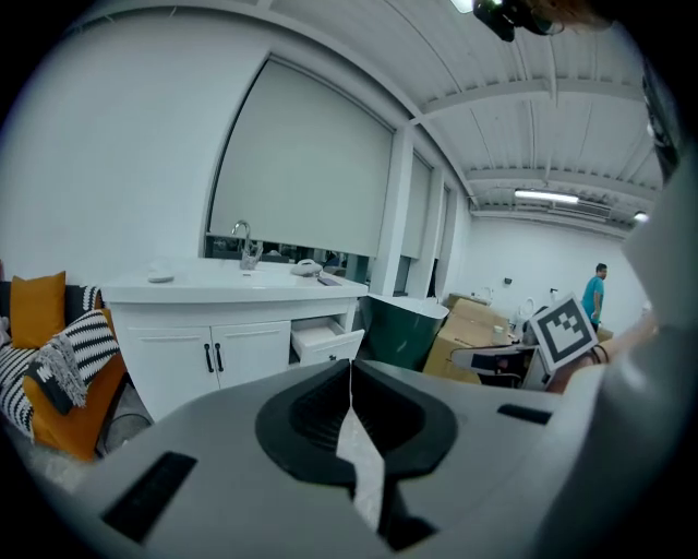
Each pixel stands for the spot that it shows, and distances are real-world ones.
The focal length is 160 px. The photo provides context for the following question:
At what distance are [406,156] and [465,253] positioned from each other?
120.14 inches

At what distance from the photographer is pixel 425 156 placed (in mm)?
2114

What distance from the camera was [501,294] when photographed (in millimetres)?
3174

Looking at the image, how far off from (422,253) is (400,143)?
1.613 metres

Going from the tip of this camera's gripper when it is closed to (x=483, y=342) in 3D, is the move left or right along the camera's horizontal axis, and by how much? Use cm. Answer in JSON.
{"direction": "right", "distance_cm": 104.6}

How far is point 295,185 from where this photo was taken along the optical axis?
1153mm

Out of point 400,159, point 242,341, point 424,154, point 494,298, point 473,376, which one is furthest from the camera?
point 494,298

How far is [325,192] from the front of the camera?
132.9 cm

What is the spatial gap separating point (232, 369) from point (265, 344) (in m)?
0.170

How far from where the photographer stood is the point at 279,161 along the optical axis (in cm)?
103.1

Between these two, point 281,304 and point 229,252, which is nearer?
point 281,304

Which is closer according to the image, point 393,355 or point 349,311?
point 349,311

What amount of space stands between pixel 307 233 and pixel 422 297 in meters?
2.039

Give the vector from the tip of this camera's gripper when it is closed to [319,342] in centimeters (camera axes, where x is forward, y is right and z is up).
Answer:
(47.0, -12.1, -17.7)

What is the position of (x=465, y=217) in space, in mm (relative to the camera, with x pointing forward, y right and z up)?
(3248, 2689, 1445)

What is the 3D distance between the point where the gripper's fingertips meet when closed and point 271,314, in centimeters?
57.3

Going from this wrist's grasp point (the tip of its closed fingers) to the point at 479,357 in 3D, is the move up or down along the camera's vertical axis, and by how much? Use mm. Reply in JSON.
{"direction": "down", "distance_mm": 49}

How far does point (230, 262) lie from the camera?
836mm

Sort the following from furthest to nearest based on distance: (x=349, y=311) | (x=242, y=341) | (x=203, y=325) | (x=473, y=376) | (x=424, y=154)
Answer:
(x=424, y=154) > (x=473, y=376) > (x=349, y=311) > (x=242, y=341) > (x=203, y=325)

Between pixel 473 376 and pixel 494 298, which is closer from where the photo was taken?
pixel 473 376

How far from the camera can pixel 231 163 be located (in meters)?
0.835

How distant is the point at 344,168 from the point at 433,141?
6.070 feet

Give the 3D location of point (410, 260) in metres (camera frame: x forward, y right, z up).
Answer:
(2.645, 1.018, 0.324)

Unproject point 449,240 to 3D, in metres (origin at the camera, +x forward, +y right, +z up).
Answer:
(2.903, 1.969, 0.768)

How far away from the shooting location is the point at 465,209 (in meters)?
3.204

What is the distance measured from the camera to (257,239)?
1082 millimetres

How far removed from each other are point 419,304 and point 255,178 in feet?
6.196
